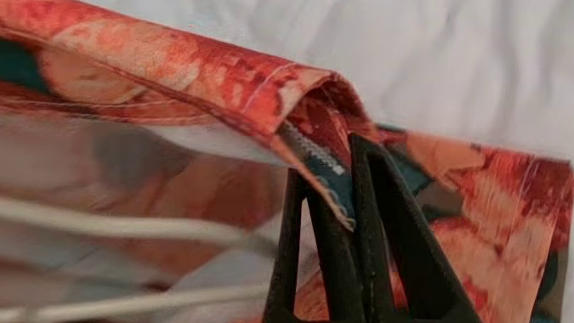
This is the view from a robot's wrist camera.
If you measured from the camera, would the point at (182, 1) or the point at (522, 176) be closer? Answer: point at (522, 176)
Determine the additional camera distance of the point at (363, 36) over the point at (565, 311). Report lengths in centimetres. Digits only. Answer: 7.7
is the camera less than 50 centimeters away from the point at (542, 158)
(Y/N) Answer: Y
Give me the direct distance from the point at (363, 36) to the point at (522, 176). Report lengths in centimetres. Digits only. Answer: 12.0
